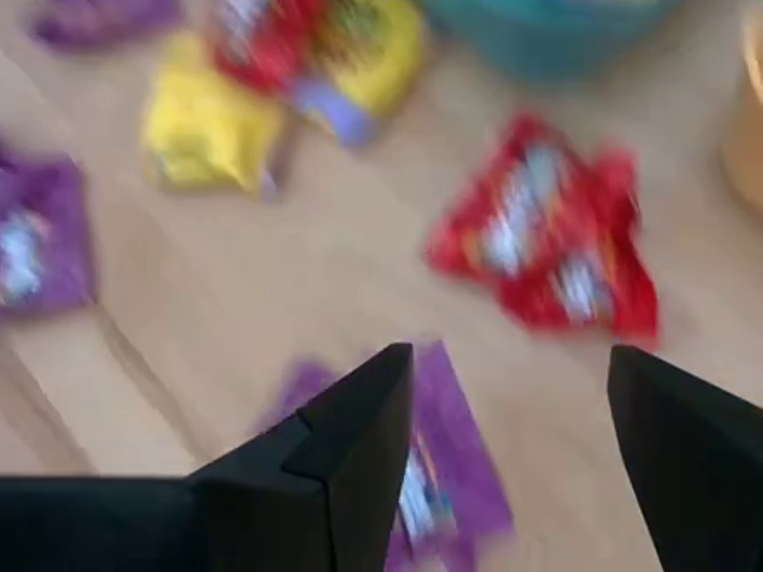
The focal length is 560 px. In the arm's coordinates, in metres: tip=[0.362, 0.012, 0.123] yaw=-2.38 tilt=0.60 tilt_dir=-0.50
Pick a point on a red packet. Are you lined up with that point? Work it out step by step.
Red packet: at (549, 234)
Going straight down, the gripper lands at: (547, 373)
Error right in the image ≈ 0.004 m
Error up in the image ≈ 0.055 m
Image right, in the arm's axes = (cos(yaw), sin(yaw)) = (cos(-2.38), sin(-2.38)) = (-0.724, -0.690)
Image up, in the arm's axes = (-sin(yaw), cos(yaw)) = (0.690, -0.724)
Move = error right * image right + error up * image up = 0.004 * (-0.724, -0.690) + 0.055 * (0.690, -0.724) = (0.035, -0.043) m
New position = tip + move = (0.362, 0.012) + (0.035, -0.043) = (0.397, -0.031) m
Distance to move = sqrt(0.035^2 + (-0.043)^2) = 0.055 m
Lined up (within 0.02 m)? 0.055 >= 0.02, so no
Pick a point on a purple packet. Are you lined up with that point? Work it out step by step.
Purple packet: at (423, 479)
Going straight down, the gripper lands at: (547, 373)
Error right in the image ≈ -0.049 m
Error up in the image ≈ -0.041 m
Image right, in the arm's axes = (cos(yaw), sin(yaw)) = (cos(-2.38), sin(-2.38)) = (-0.724, -0.690)
Image up, in the arm's axes = (-sin(yaw), cos(yaw)) = (0.690, -0.724)
Move = error right * image right + error up * image up = -0.049 * (-0.724, -0.690) + (-0.041) * (0.690, -0.724) = (0.007, 0.063) m
New position = tip + move = (0.362, 0.012) + (0.007, 0.063) = (0.369, 0.075) m
Distance to move = sqrt(0.007^2 + 0.063^2) = 0.063 m
Lined up (within 0.02 m)? 0.063 >= 0.02, so no
